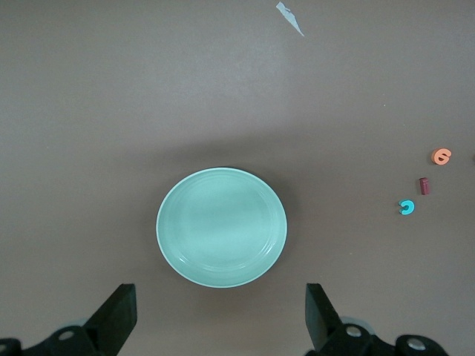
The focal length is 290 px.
What would you say the width of the round mint-green plate at (221, 222) is (cm)? Number only.
19.5
What depth would a depth sensor at the camera report for the round mint-green plate at (221, 222) (cm)? Number only.
45.4
